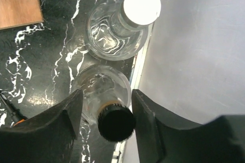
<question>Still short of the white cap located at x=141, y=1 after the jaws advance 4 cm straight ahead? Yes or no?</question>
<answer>Yes</answer>
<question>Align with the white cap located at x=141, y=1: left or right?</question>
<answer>The answer is right.</answer>
